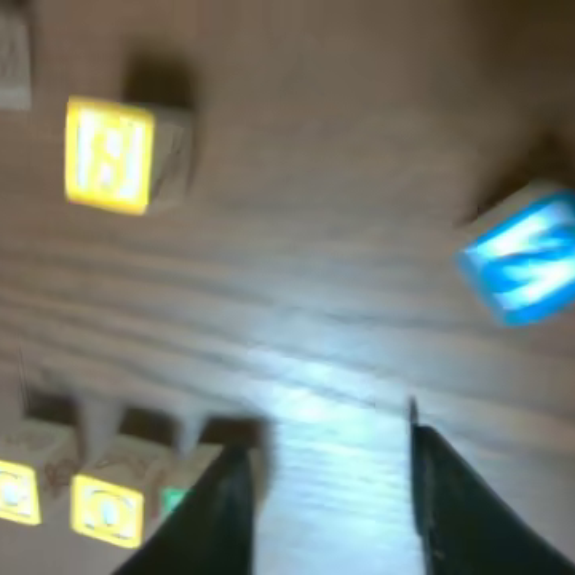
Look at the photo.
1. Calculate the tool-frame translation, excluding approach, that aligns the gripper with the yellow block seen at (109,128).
left: 65 mm / up: 49 mm
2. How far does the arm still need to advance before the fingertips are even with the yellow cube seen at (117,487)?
around 80 mm
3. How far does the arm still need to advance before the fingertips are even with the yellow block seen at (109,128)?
around 91 mm
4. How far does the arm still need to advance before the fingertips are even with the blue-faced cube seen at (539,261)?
around 62 mm
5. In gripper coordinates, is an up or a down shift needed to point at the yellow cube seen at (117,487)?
down
